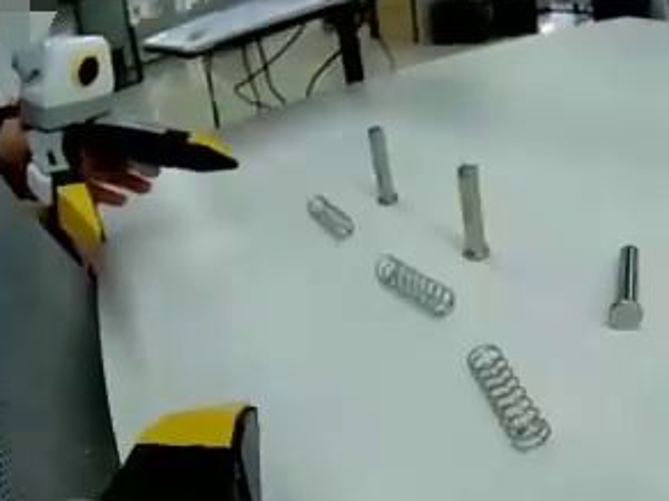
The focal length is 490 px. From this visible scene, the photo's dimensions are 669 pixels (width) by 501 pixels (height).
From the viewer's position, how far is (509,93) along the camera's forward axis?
0.557 metres

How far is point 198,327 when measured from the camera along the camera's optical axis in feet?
0.958

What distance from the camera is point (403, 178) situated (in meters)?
0.403

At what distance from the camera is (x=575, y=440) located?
0.162 m

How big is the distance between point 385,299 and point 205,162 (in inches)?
7.72

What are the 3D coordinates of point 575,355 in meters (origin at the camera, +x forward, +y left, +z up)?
(0.197, -0.106, -0.050)

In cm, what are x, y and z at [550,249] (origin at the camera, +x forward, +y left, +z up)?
(26.8, -12.7, -0.1)

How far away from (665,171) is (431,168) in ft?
0.645

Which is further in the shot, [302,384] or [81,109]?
[81,109]

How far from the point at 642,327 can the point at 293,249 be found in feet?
0.758

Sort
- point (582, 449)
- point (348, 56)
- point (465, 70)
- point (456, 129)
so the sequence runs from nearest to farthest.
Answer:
1. point (582, 449)
2. point (456, 129)
3. point (465, 70)
4. point (348, 56)

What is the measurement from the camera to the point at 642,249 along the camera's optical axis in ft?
0.793

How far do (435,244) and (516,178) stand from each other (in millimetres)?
107

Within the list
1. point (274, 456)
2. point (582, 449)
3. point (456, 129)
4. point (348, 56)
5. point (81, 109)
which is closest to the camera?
point (582, 449)

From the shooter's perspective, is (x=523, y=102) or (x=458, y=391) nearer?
(x=458, y=391)

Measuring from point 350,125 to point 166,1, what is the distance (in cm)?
586.8

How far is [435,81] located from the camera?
0.673 meters

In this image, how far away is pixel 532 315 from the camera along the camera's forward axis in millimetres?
228

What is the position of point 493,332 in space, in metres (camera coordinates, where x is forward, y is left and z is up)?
(0.227, -0.076, -0.041)

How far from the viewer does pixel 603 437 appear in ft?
0.517

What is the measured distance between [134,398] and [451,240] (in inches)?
8.59

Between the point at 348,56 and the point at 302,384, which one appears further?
the point at 348,56

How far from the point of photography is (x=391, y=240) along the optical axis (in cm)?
32.4
